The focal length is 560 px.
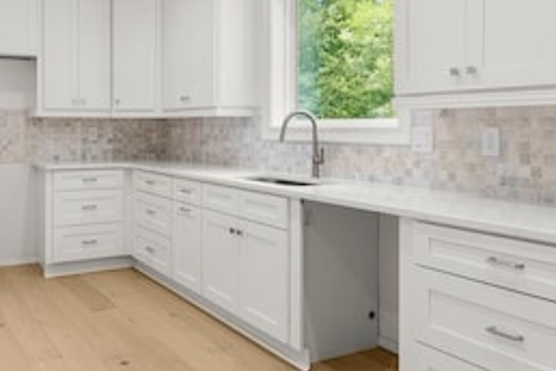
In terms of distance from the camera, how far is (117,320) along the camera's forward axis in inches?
132

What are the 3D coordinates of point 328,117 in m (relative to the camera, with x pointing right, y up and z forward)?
(0.29, 0.43, 3.51)

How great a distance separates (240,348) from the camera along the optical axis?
10.1 ft

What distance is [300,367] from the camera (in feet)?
9.34

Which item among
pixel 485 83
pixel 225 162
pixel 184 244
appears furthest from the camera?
pixel 225 162

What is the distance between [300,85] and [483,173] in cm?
150

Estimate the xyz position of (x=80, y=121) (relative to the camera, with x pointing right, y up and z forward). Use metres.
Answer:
(-1.78, 0.57, 4.78)

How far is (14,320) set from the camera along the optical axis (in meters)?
3.27

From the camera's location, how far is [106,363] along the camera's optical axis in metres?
2.78

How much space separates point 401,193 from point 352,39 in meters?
1.11

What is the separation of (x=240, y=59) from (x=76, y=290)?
6.59ft

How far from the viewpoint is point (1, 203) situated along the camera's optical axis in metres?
4.40

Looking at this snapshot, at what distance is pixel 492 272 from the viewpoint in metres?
1.95

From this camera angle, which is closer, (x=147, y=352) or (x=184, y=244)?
(x=147, y=352)

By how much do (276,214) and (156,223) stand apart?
1.48 meters

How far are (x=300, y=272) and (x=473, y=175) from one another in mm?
895

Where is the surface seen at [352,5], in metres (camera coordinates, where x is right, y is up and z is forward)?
(0.42, 1.08, 3.34)

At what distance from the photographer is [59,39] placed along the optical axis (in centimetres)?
426

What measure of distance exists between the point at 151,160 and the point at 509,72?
365cm

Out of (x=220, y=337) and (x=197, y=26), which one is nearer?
(x=220, y=337)

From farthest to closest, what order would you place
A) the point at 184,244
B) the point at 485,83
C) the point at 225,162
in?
the point at 225,162 → the point at 184,244 → the point at 485,83

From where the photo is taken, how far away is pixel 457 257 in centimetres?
205

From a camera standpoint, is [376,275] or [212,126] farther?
[212,126]
